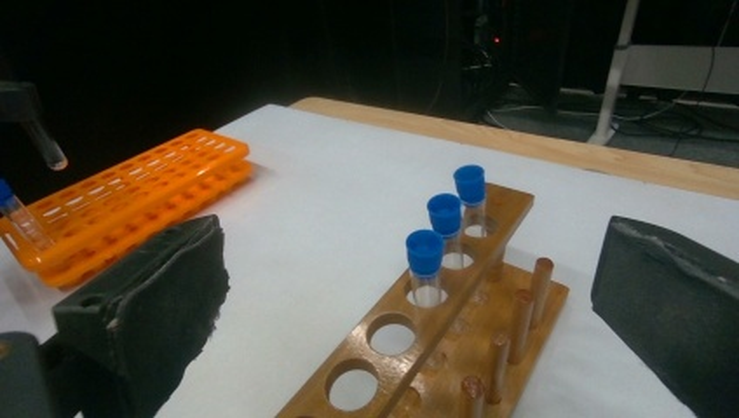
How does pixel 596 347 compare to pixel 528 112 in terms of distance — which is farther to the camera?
pixel 528 112

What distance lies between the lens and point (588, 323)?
0.258 meters

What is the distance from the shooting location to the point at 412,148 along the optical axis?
494 millimetres

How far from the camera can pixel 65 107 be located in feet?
2.864

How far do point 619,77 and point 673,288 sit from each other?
1723mm

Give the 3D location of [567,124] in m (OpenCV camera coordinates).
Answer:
(0.934, -0.396, 1.775)

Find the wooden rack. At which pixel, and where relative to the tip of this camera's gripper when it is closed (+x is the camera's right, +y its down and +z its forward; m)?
[506, 340], offset (0.056, 0.056, 0.066)

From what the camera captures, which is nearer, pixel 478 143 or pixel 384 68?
pixel 478 143

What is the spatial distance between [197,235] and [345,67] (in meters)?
1.778

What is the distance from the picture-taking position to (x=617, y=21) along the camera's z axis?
5.732ft

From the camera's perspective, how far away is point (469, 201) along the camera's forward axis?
0.203 metres

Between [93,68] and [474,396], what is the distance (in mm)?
1102

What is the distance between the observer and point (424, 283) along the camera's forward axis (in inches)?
6.71

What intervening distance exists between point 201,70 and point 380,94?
822 mm

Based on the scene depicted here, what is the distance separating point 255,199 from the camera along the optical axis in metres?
0.448

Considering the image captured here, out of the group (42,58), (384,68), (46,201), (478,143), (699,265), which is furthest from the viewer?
(384,68)

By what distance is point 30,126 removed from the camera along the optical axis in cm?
29.5

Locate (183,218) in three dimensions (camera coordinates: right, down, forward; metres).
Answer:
(-0.211, 0.012, 0.431)
